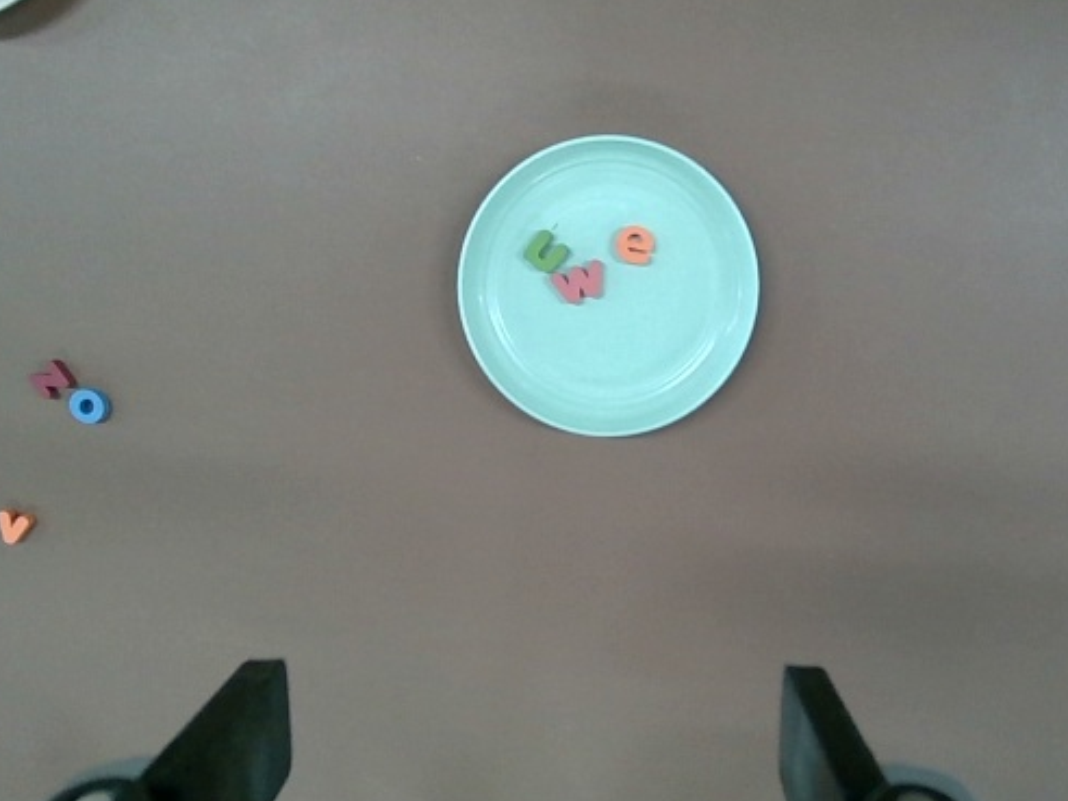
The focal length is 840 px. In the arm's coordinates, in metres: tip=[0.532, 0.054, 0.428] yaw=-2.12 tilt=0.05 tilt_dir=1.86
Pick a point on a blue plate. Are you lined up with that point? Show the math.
Blue plate: pixel (619, 363)
Going straight down, the gripper lands at: (598, 368)
Error right in the image ~ 0.015 m
Error up in the image ~ 0.004 m
Image right, in the arm's axes = (cos(yaw), sin(yaw)) = (cos(-2.12), sin(-2.12)) = (-0.522, -0.853)
Image up, in the arm's axes = (-sin(yaw), cos(yaw)) = (0.853, -0.522)
Move = error right * image right + error up * image up = 0.015 * (-0.522, -0.853) + 0.004 * (0.853, -0.522) = (-0.004, -0.015) m
New position = tip + move = (0.532, 0.054) + (-0.004, -0.015) = (0.528, 0.039) m
Length of the move = sqrt((-0.004)**2 + (-0.015)**2) = 0.016 m
Lined up (within 0.02 m)? 0.016 < 0.02, so yes
